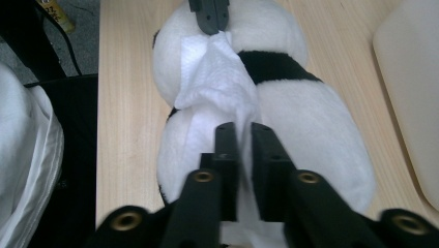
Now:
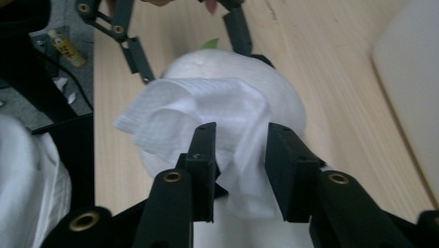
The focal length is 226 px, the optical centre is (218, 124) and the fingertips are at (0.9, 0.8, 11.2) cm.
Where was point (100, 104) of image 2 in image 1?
[105, 66]
